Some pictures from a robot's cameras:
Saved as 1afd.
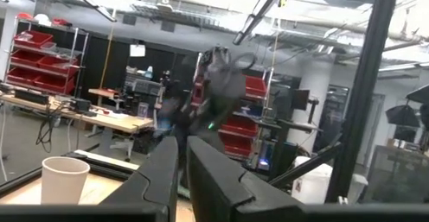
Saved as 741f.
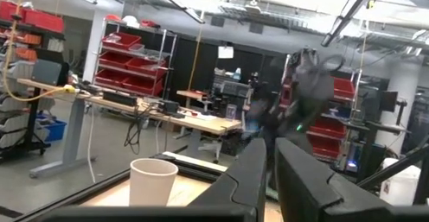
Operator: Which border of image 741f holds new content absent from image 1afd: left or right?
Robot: left
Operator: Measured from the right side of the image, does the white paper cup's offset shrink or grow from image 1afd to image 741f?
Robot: shrink
